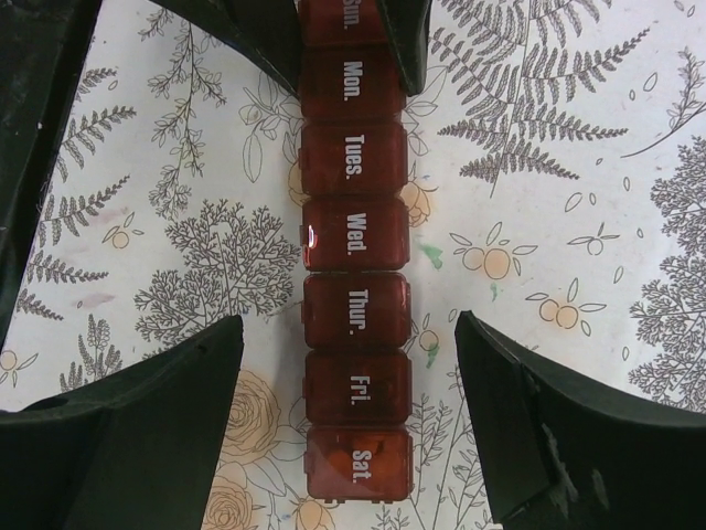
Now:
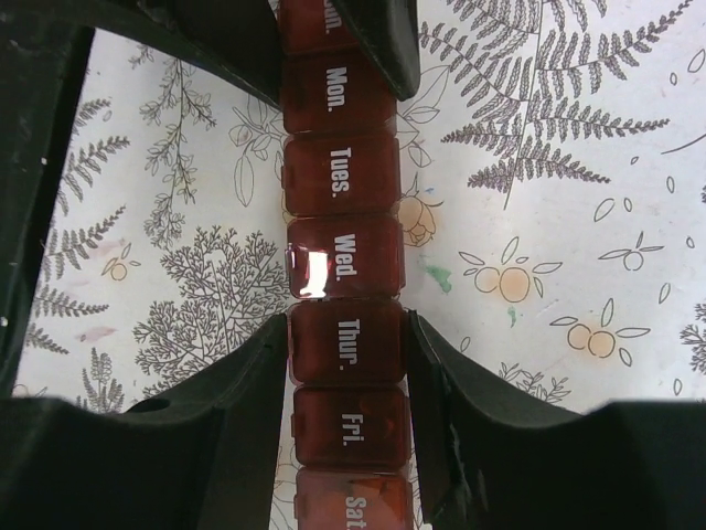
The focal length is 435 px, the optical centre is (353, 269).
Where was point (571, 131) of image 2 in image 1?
[549, 133]
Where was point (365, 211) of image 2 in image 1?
[375, 190]
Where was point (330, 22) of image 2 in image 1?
[348, 19]
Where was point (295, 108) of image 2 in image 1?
[312, 95]
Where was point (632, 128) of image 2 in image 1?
[598, 134]
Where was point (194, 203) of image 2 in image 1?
[202, 177]
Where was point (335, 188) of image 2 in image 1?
[349, 171]
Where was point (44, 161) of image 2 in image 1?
[40, 126]
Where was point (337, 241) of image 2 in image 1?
[349, 219]
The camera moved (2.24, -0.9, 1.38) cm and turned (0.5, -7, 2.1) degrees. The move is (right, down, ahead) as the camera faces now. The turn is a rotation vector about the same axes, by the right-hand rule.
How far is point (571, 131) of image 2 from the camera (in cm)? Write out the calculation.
Match in image 1: (549, 133)
Lens distortion: small
Corrected for the turn = (549, 133) rotated by (-0.5, 7, -2.1) degrees = (611, 120)
Shift in x = 611 - 571 = 40 px
Pixels from centre = 611 - 353 = 258 px
Depth = (focal length · move right - pixels from centre · move ahead) / shift = (435 · 2.24 - 258 · 1.38) / 40 = (974.4 - 356.04) / 40 = 618.36 / 40 = 15.5 cm
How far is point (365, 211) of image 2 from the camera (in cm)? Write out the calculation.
Match in image 1: (375, 190)
Lens distortion: small
Corrected for the turn = (375, 190) rotated by (-0.5, 7, -2.1) degrees = (426, 191)
Shift in x = 426 - 365 = 61 px
Pixels from centre = 426 - 353 = 73 px
Depth = (focal length · move right - pixels from centre · move ahead) / shift = (435 · 2.24 - 73 · 1.38) / 61 = (974.4 - 100.74) / 61 = 873.66 / 61 = 14.3 cm
